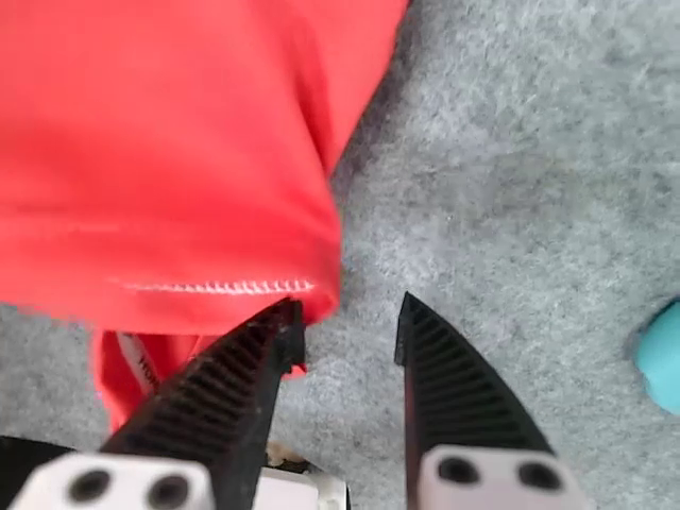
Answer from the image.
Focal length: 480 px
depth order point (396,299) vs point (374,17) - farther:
Point (396,299).
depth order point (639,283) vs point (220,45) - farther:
Point (639,283).
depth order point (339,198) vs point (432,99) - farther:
Point (339,198).
